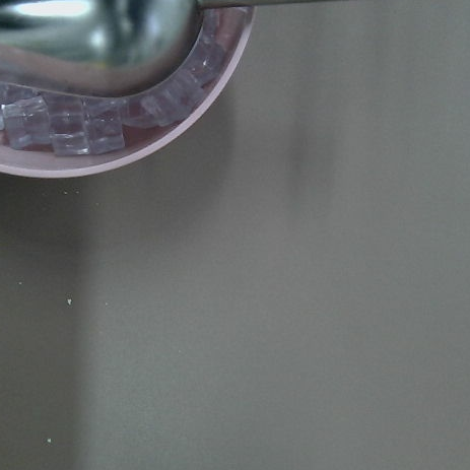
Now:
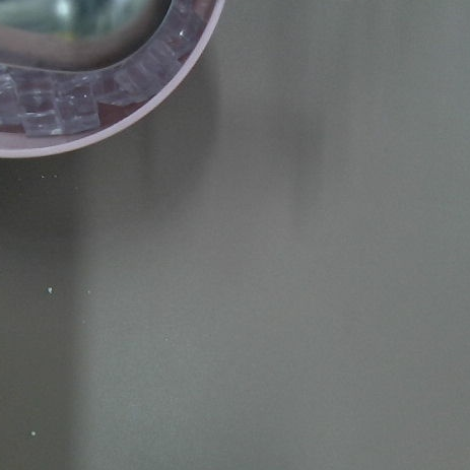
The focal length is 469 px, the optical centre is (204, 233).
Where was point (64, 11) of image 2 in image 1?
[99, 42]
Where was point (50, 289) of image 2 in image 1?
[69, 300]
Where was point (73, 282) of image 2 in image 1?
[91, 294]
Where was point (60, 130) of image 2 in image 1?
[87, 150]
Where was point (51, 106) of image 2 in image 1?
[80, 128]
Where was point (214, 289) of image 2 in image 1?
[227, 303]
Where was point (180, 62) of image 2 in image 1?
[203, 89]
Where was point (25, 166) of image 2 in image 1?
[49, 182]
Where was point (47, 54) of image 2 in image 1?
[80, 81]
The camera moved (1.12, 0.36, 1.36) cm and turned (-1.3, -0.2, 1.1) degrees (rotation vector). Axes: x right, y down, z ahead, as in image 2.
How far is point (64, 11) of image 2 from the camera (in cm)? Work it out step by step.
Same point in image 1: (99, 42)
Lens distortion: small
With the camera's turn undone = (99, 42) rotated by (1.3, 0.2, -1.1) degrees = (96, 32)
Disparity in x = 96 - 64 = 32 px
Pixels from centre = 96 - 204 = -108 px
Depth = (focal length * move right - pixels from centre * move ahead) / disparity = (469 * 1.12 - (-108) * 1.36) / 32 = (525.28 - (-146.88)) / 32 = 672.16 / 32 = 21.0 cm
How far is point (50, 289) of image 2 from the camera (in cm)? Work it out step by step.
Same point in image 1: (69, 300)
Lens distortion: small
With the camera's turn undone = (69, 300) rotated by (1.3, 0.2, -1.1) degrees = (72, 292)
Disparity in x = 72 - 50 = 22 px
Pixels from centre = 72 - 204 = -132 px
Depth = (focal length * move right - pixels from centre * move ahead) / disparity = (469 * 1.12 - (-132) * 1.36) / 22 = (525.28 - (-179.52)) / 22 = 704.8 / 22 = 32.0 cm
